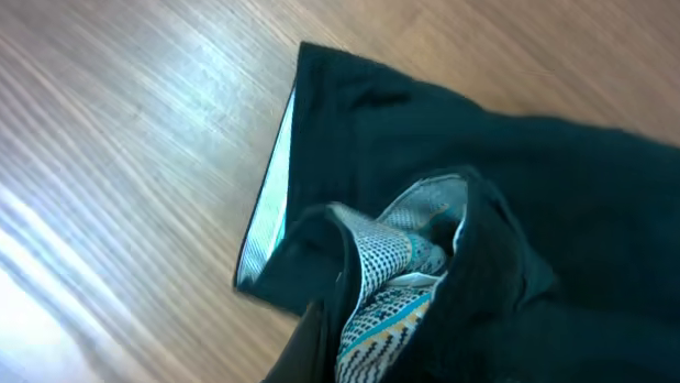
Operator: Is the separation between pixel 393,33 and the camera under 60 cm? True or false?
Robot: True
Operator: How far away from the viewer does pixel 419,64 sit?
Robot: That's 27.6 cm.
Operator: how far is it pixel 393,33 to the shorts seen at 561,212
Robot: The distance is about 19.1 cm.
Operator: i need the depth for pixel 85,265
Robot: 23.3 cm, roughly.
